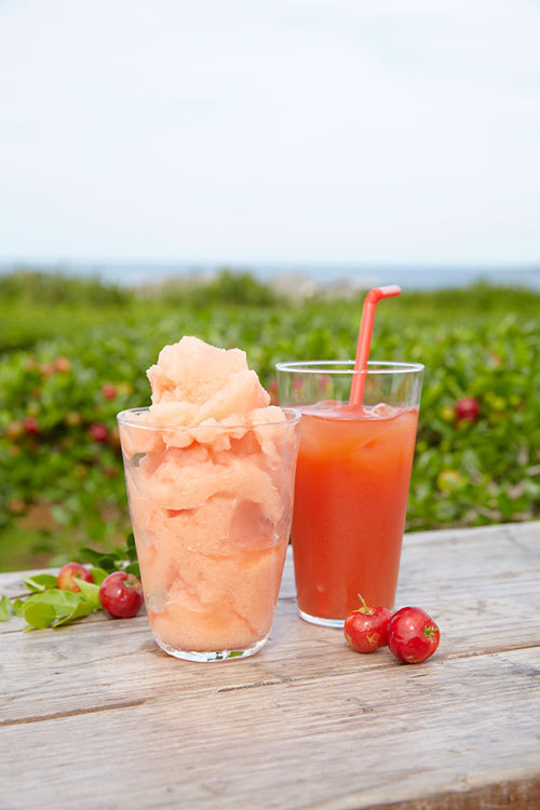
Planning a pinch grasp on the pink frozen dessert at (210, 499): how wide is it? Round it. 0.07 m.
How long is the glass base at (210, 652) at its longest point? Round it. 0.05 m.
From the image, estimate how long the pink frozen dessert at (210, 499) really is. Round it. 0.14 m.
I need the length of the tall drinking glass at (350, 482). Round it. 0.13 m.
Length of the clear glass rim at (145, 409) (longest side)? Round it. 0.08 m.
